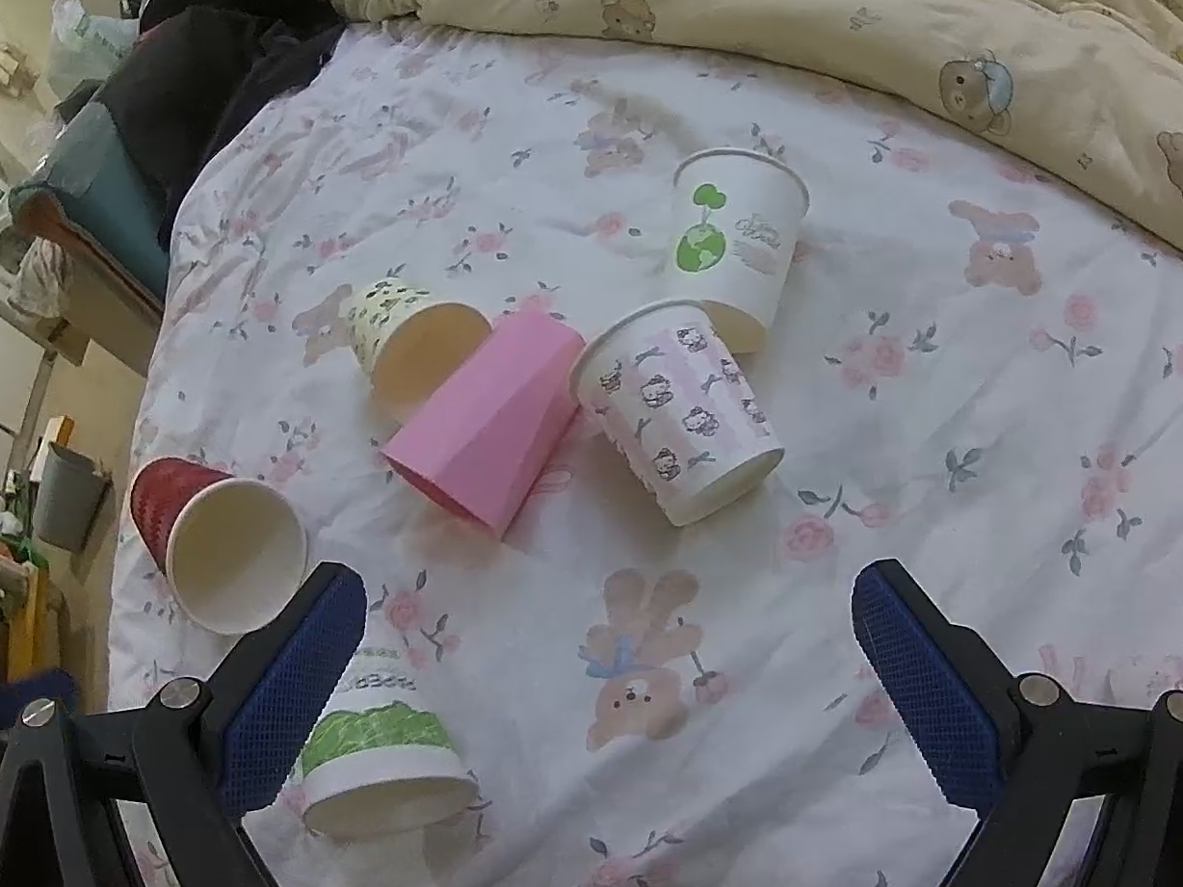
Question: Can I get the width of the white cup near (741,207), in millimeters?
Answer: 55mm

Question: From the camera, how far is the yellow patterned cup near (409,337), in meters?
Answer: 0.274m

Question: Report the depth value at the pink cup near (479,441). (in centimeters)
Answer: 24.1cm

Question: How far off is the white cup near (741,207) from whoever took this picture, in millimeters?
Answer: 254mm

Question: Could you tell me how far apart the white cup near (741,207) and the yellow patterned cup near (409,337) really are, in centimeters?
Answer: 16.7cm

